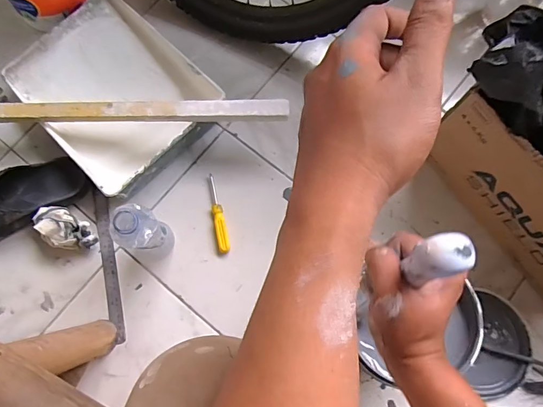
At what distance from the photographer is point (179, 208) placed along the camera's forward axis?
2.479 feet

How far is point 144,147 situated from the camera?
77.2cm

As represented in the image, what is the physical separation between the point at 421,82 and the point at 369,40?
0.048 metres

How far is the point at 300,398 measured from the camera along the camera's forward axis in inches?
7.16

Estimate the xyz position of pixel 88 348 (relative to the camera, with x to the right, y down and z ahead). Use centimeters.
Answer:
(-26.8, 21.3, 57.7)

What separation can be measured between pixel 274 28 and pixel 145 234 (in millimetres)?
478

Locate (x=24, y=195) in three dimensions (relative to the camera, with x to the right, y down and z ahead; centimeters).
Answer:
(-45.3, -1.4, 72.4)

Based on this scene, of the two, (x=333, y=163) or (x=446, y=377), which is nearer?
(x=333, y=163)

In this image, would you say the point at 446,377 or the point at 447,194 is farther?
the point at 447,194

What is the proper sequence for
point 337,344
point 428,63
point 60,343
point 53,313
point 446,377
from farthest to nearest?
point 53,313 → point 60,343 → point 446,377 → point 428,63 → point 337,344

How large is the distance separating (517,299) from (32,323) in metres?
0.860

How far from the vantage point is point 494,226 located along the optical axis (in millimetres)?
738

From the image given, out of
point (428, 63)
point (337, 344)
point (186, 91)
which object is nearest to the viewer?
point (337, 344)

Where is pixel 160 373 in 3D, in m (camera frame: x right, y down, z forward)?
(-0.075, 0.115, 0.268)

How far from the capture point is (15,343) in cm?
43.4

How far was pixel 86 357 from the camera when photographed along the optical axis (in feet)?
1.917

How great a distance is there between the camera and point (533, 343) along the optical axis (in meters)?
0.729

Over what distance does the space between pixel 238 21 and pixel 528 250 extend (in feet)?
2.174

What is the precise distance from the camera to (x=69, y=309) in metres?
0.712

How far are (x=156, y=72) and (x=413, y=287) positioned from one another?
0.672m

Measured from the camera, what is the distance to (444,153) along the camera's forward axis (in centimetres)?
73.9

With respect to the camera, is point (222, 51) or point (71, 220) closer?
point (71, 220)

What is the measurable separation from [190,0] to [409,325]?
74.6cm
